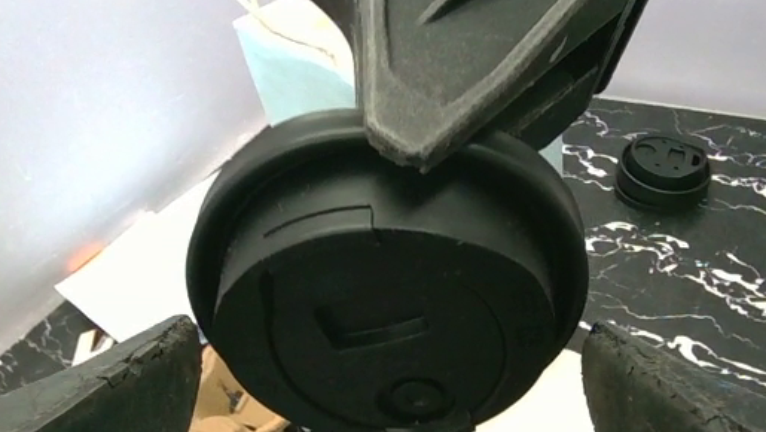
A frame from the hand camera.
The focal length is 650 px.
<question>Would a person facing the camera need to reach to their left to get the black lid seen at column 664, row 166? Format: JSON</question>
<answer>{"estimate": "yes"}</answer>
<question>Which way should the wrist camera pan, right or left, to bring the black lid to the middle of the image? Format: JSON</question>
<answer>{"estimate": "right"}</answer>
